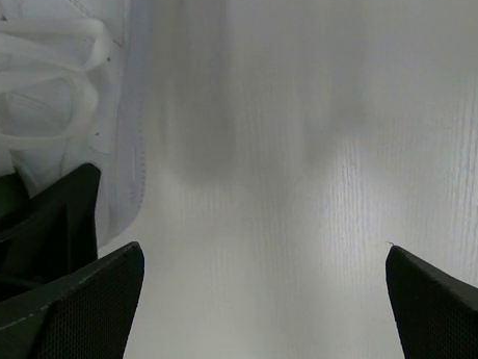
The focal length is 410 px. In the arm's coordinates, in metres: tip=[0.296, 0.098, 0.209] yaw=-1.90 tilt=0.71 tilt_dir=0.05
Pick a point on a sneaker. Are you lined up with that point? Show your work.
Sneaker: at (44, 31)
Going straight down, the gripper lands at: (339, 172)
Gap right in the image ~ -0.111 m
Gap up in the image ~ 0.085 m
Image right, in the arm's axes = (cos(yaw), sin(yaw)) = (cos(-1.90), sin(-1.90)) = (-0.323, -0.946)
Image up, in the arm's axes = (-sin(yaw), cos(yaw)) = (0.946, -0.323)
Move = gap right * image right + gap up * image up = -0.111 * (-0.323, -0.946) + 0.085 * (0.946, -0.323) = (0.116, 0.078) m
Goal = tip + move = (0.296, 0.098) + (0.116, 0.078) = (0.412, 0.176) m
Length of the move = sqrt(0.116**2 + 0.078**2) = 0.140 m
Lined up (within 0.02 m)? 0.140 >= 0.02, so no
